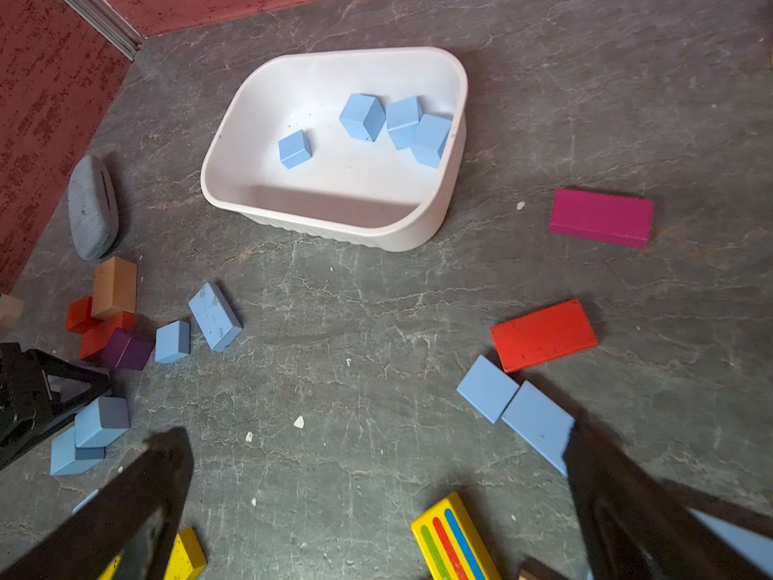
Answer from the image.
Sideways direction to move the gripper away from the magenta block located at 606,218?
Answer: left
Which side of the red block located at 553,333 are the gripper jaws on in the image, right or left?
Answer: left
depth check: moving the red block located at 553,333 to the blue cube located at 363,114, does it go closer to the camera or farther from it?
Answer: farther
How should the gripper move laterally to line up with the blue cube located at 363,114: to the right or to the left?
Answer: left
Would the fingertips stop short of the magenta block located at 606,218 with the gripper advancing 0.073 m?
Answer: yes
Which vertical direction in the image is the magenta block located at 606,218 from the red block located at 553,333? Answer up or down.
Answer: up
